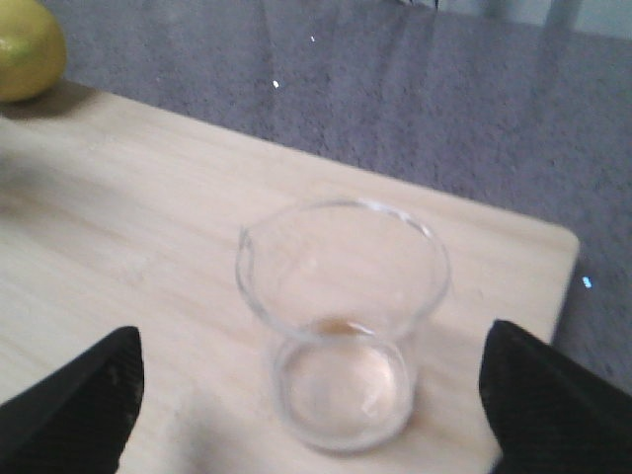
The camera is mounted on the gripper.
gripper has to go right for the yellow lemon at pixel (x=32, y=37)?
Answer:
no
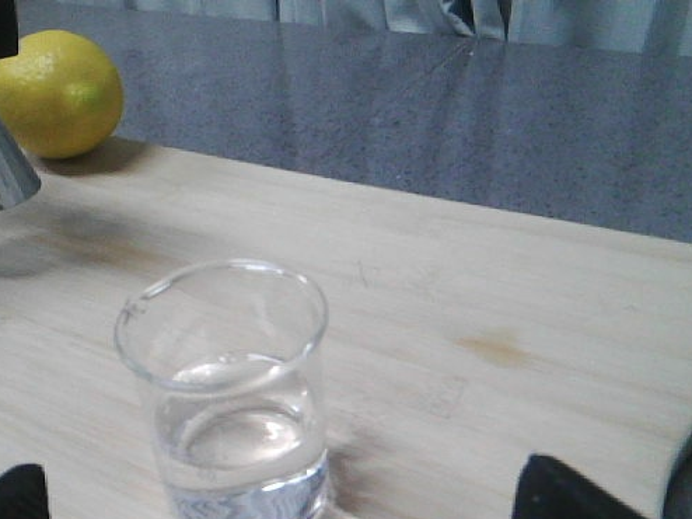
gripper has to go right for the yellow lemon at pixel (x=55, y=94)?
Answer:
no
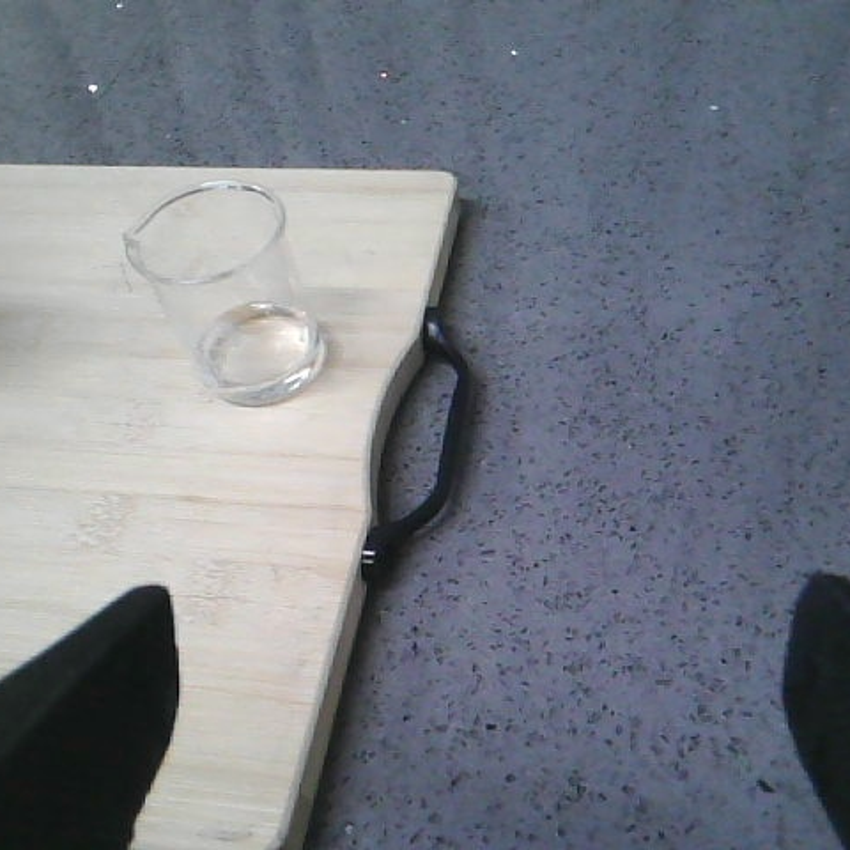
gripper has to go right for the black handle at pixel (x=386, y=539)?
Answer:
no
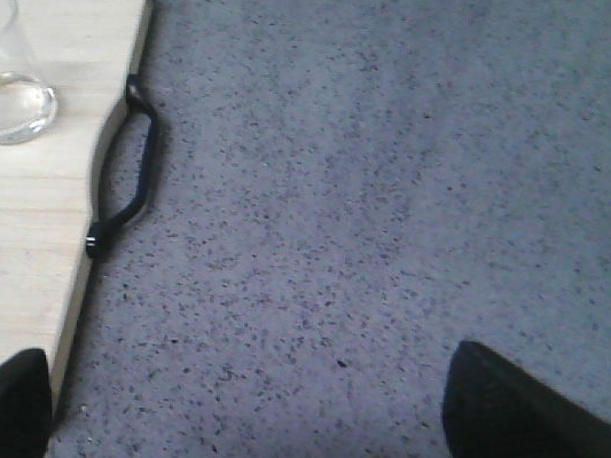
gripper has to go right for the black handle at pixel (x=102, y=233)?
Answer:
no
